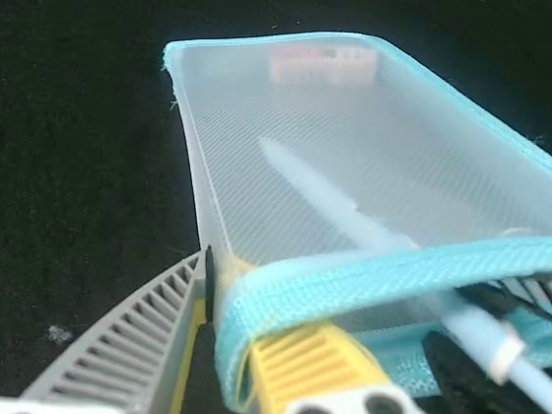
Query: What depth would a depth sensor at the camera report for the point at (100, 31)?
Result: 11.5 inches
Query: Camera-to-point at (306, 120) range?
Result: 9.8 inches
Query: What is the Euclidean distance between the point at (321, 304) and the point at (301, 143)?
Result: 5.9 inches
